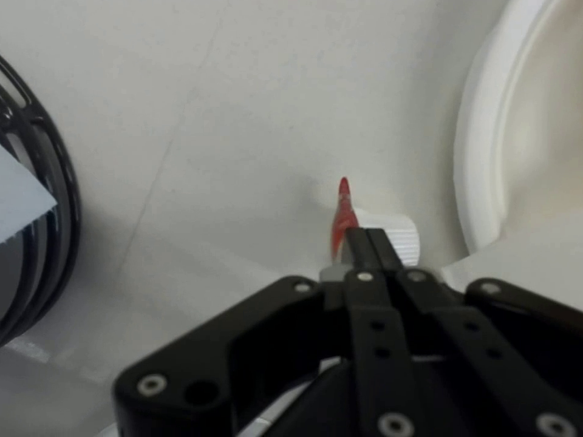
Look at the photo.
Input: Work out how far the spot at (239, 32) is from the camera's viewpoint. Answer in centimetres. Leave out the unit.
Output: 18.3
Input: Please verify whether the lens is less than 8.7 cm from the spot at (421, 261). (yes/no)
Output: No.
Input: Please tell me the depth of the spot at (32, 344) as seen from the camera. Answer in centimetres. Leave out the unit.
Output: 23.5
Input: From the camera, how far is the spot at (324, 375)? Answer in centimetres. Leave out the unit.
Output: 9.3
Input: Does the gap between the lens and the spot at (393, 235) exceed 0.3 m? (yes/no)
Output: No.
